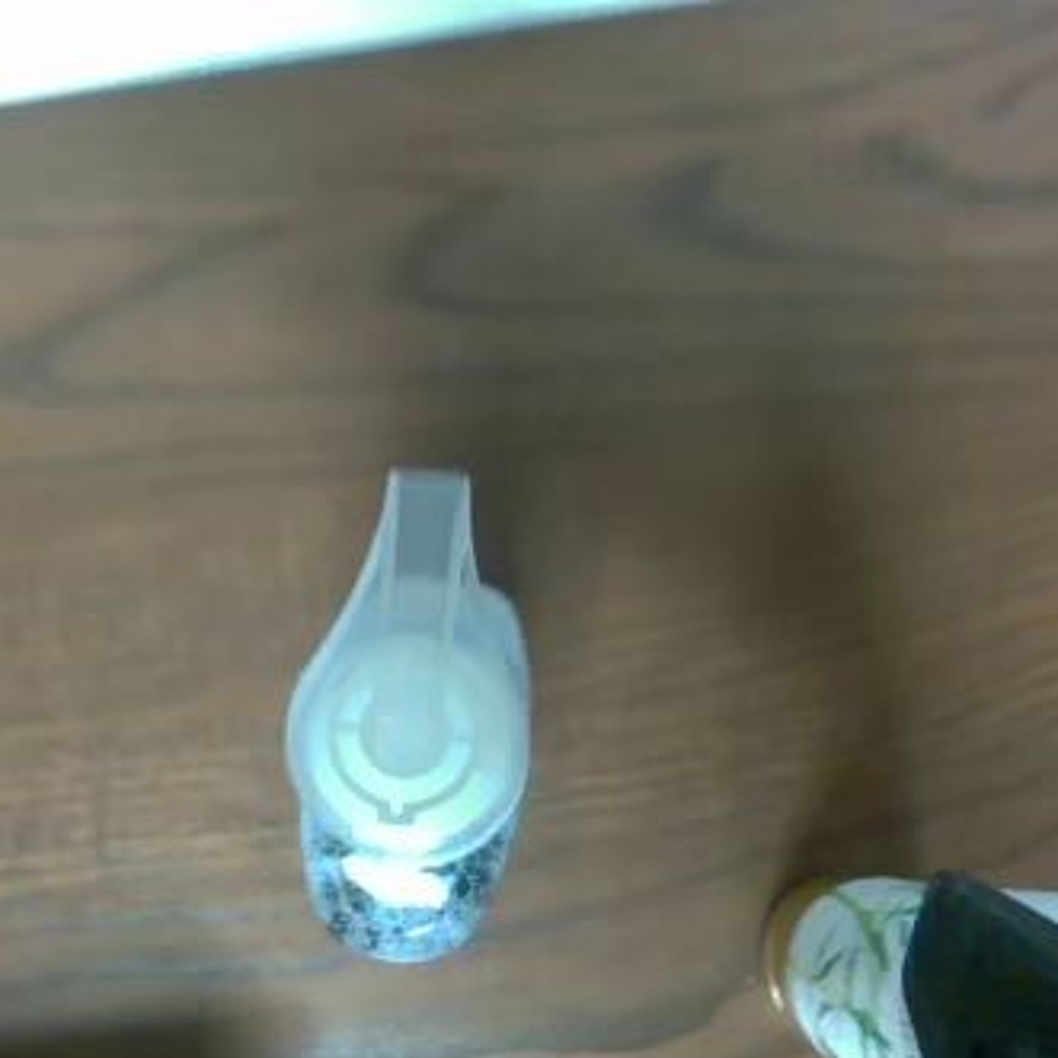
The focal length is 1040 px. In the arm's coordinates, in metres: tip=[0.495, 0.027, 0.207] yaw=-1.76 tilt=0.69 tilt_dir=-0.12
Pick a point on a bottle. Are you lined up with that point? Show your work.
Bottle: at (413, 688)
Spot straight below the gripper: (425, 899)
Error right in the picture ≈ 0.000 m
Error up in the picture ≈ 0.032 m
Picture right, in the arm's axes = (cos(yaw), sin(yaw)) = (cos(-1.76), sin(-1.76)) = (-0.188, -0.982)
Picture up, in the arm's axes = (-sin(yaw), cos(yaw)) = (0.982, -0.188)
Move = error right × picture right + error up × picture up = 0.000 × (-0.188, -0.982) + 0.032 × (0.982, -0.188) = (0.031, -0.006) m
Goal = tip + move = (0.495, 0.027) + (0.031, -0.006) = (0.526, 0.021) m
Length of the move = √(0.031² + (-0.006)²) = 0.032 m
Lined up (within 0.02 m)? 0.032 ≥ 0.02, so no
